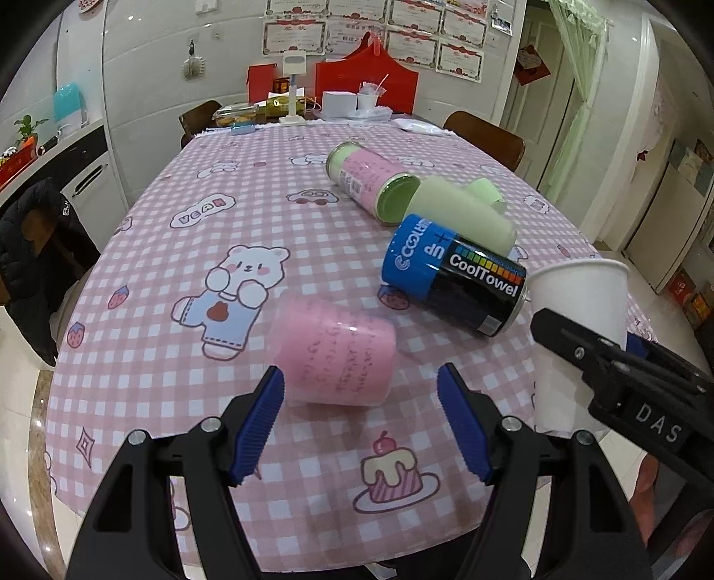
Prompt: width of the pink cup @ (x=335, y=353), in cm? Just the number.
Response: 6.7

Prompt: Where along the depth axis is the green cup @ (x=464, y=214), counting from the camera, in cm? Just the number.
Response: 23.1

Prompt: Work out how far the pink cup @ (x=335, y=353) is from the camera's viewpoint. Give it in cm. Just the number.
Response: 13.6

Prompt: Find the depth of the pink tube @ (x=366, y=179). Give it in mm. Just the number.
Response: 291

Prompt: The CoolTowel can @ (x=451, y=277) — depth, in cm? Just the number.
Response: 19.2

